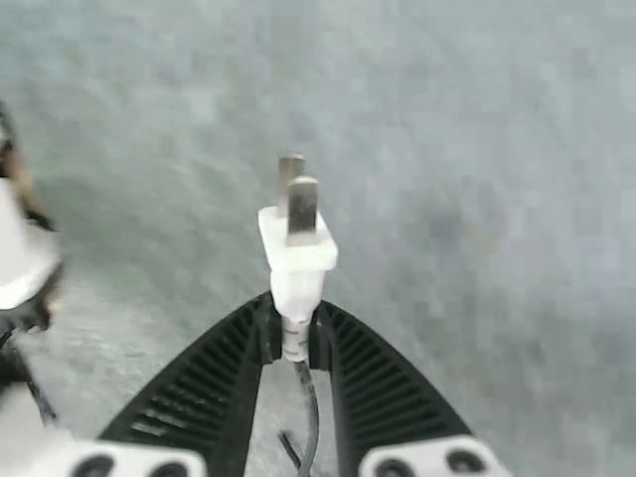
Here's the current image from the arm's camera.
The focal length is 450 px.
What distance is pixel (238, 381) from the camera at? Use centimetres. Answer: 9.6 cm, roughly.
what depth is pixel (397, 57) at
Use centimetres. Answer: 14.3 cm, roughly.
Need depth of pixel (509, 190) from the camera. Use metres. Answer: The camera is 0.152 m from pixel (509, 190).
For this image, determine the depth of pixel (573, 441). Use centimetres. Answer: Depth: 19.4 cm.
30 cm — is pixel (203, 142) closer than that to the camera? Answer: Yes
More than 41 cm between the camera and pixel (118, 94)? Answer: No
